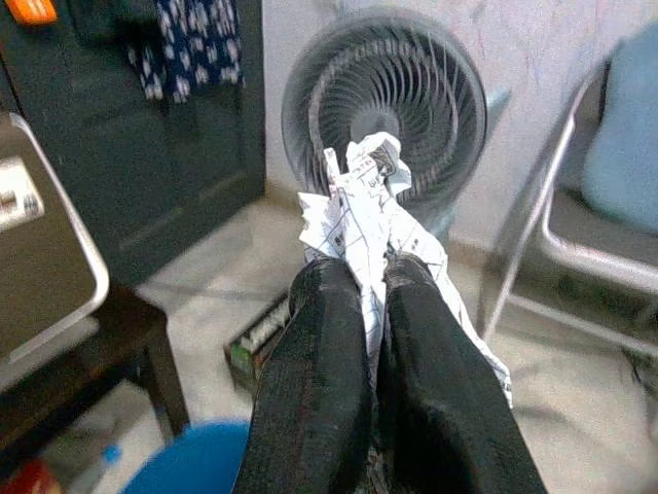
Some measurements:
Query: At what distance from the camera does the spot at (584, 171) appear? No need to be exact. Tell me briefly.
Result: 38 inches.
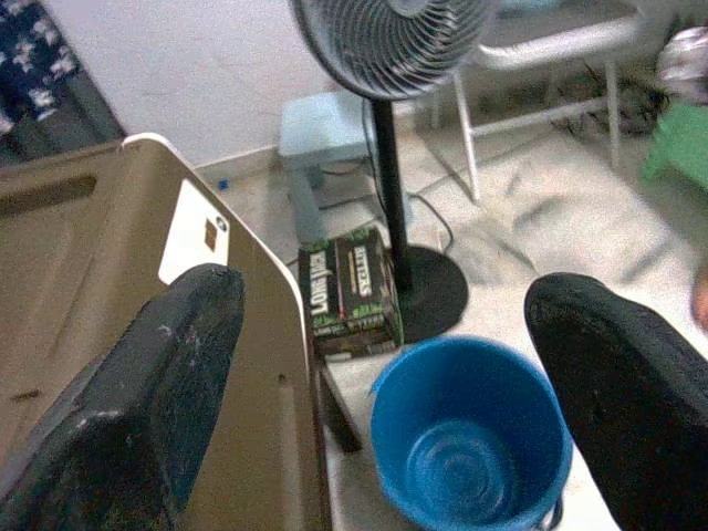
Query: At what distance from the camera does the bucket at pixel (470, 433) appear? No need to be exact. Tell me briefly.
Result: 32 inches.
